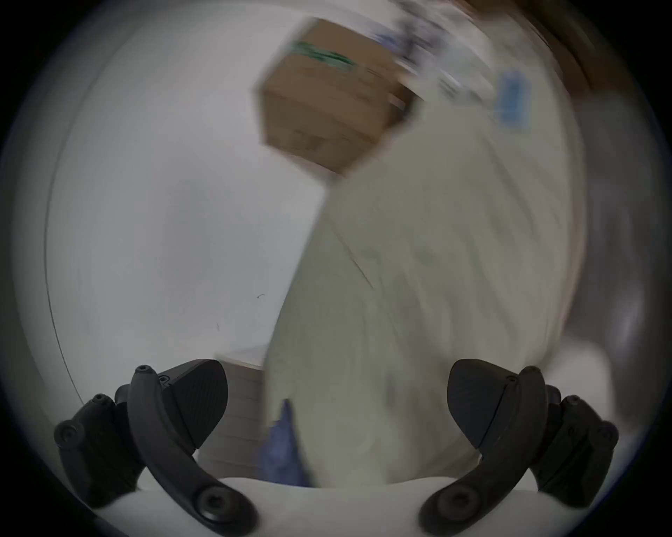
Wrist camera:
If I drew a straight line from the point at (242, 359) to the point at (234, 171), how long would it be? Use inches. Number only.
51.9
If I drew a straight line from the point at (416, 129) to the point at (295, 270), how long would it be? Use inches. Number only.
41.7
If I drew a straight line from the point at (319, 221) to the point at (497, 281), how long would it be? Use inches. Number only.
36.6
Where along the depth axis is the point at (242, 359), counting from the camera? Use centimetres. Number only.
131.3
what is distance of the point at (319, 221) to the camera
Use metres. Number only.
1.035
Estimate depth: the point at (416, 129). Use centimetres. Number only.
39.6
